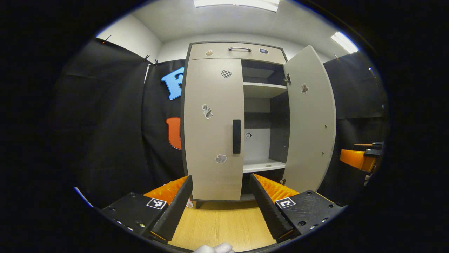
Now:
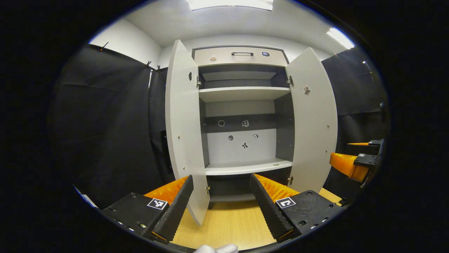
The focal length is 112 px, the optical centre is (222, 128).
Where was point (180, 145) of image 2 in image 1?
moved
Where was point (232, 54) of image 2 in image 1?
[229, 49]
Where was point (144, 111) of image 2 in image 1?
[138, 105]
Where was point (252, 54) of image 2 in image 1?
[249, 50]
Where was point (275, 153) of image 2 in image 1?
[268, 154]
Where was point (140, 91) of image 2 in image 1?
[136, 84]
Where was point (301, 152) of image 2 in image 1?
[296, 153]
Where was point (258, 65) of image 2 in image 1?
[255, 61]
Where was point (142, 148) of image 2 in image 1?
[133, 142]
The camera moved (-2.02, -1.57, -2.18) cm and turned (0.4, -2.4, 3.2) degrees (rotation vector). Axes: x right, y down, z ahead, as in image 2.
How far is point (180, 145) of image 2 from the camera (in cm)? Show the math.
Match in image 1: it moved, so can't triangulate
Depth ≈ 26.2 cm
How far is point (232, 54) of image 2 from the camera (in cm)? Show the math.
Match in image 1: (229, 49)
Lens distortion: too large to triangulate
Depth ≈ 43.0 cm
